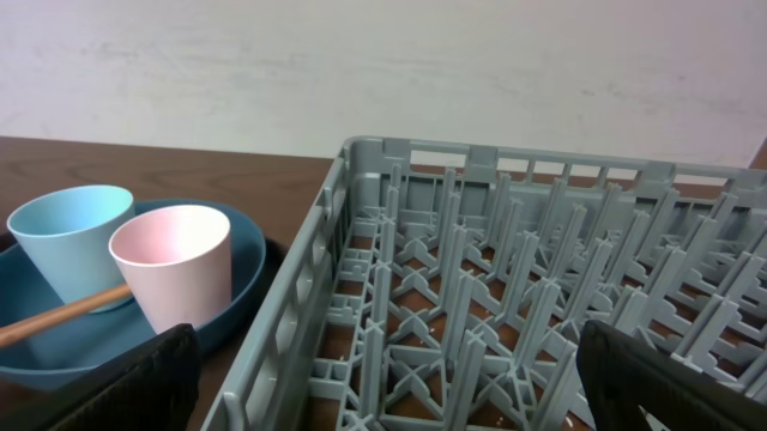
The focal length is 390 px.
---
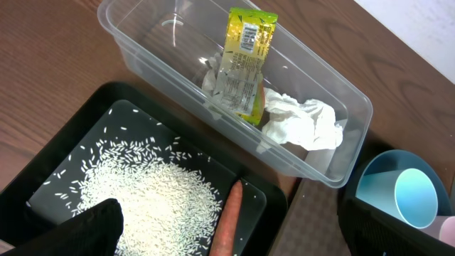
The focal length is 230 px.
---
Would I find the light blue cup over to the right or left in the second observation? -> right
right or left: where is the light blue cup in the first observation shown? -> left
